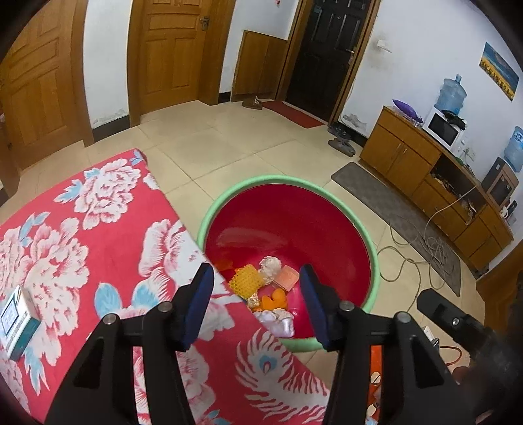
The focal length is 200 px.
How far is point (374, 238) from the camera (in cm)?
104.3
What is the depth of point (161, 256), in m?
0.182
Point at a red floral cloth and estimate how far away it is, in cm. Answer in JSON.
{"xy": [98, 229], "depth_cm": 18.1}
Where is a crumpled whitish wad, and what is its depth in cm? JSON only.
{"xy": [270, 264], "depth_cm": 43.5}
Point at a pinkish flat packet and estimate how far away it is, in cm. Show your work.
Location: (287, 277)
Edges: (280, 287), (293, 268)
Apparent span = √((293 - 280)² + (287 - 268)²) = 23 px
Real span ≈ 5.1 cm
Depth = focal length · real span / apparent span = 200 · 5.1 / 23 = 44.3 cm
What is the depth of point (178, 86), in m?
1.647
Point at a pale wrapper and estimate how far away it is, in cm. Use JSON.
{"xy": [278, 322], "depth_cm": 33.4}
